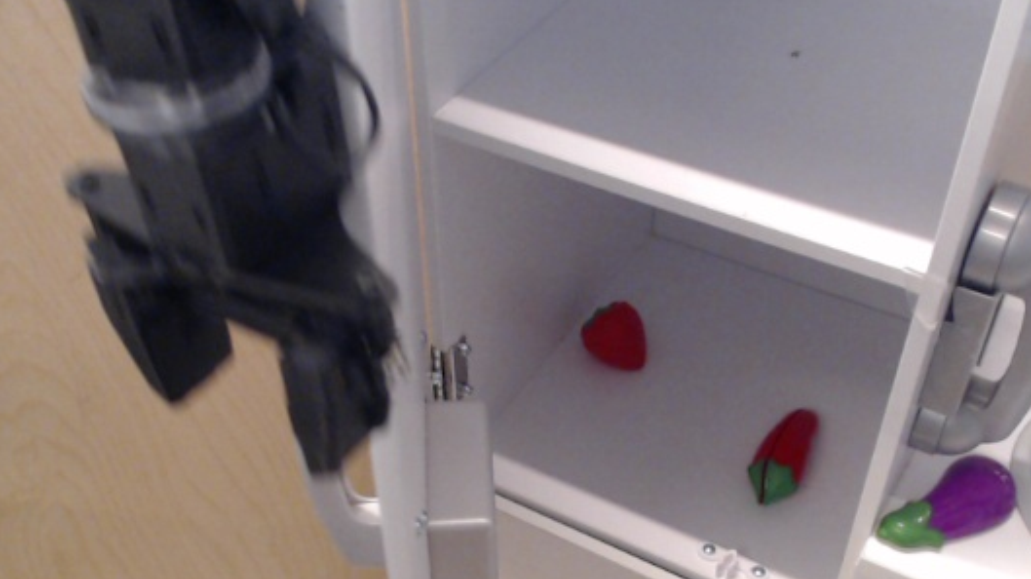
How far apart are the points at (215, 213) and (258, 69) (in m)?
0.033
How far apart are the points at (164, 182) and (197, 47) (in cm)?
3.9
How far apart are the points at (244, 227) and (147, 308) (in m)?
0.056
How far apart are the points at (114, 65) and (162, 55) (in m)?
0.013
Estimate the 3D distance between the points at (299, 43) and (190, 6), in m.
0.037
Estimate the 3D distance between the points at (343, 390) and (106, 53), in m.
0.091
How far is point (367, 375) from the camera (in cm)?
28.3
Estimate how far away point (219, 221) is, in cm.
26.2
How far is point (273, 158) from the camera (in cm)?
26.8
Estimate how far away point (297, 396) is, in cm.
28.9
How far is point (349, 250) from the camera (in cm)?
27.8
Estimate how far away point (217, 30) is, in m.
0.236
